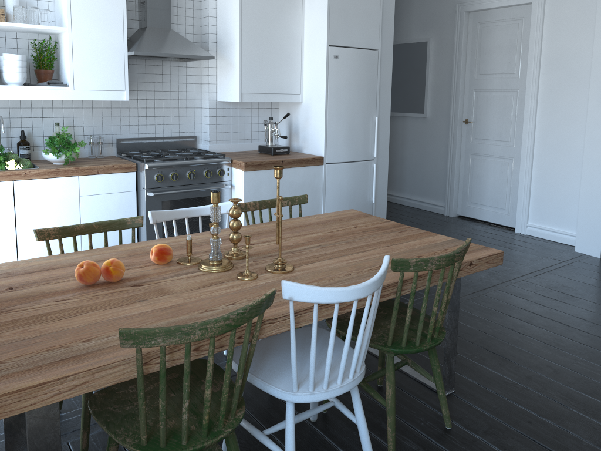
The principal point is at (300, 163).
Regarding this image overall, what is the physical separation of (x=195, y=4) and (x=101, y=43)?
1062 millimetres

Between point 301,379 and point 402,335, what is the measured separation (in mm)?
534

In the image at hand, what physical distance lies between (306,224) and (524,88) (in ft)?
11.9

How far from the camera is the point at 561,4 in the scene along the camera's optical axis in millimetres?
4937

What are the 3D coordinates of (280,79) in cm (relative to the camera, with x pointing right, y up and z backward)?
(-17, 72, -443)

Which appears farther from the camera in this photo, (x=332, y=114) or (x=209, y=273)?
(x=332, y=114)

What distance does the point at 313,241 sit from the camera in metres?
2.45

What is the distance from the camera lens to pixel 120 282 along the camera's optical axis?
188cm

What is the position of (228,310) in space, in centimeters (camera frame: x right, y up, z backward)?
(-23, -46, -164)

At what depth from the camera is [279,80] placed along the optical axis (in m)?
4.43

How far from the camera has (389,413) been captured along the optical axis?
6.56 feet

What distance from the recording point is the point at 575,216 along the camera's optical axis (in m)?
4.96

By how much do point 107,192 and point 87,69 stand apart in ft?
2.91

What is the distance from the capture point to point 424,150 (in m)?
6.40

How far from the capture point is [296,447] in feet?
6.78

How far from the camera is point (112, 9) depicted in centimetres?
369

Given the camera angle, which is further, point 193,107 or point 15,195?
point 193,107

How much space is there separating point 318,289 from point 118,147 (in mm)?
3085

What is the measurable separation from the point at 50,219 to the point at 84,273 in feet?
6.34

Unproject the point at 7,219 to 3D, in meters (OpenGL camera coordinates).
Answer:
(-1.89, -0.36, -3.34)

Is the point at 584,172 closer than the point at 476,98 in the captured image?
Yes

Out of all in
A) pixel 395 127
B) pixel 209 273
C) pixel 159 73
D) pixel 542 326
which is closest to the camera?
pixel 209 273

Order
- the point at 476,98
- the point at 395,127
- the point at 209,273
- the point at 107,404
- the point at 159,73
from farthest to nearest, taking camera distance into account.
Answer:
the point at 395,127 > the point at 476,98 > the point at 159,73 > the point at 209,273 > the point at 107,404
